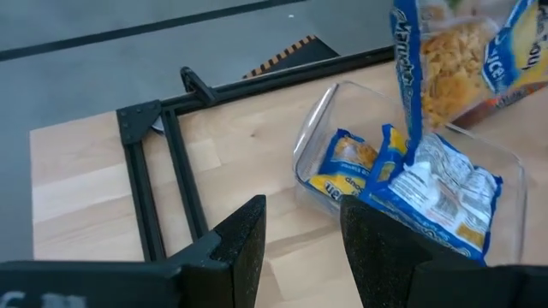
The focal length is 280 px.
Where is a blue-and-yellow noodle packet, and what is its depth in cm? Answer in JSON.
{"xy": [339, 180], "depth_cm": 33.9}
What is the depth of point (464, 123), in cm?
43.6
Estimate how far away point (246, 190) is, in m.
0.38
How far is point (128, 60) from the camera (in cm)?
146.0
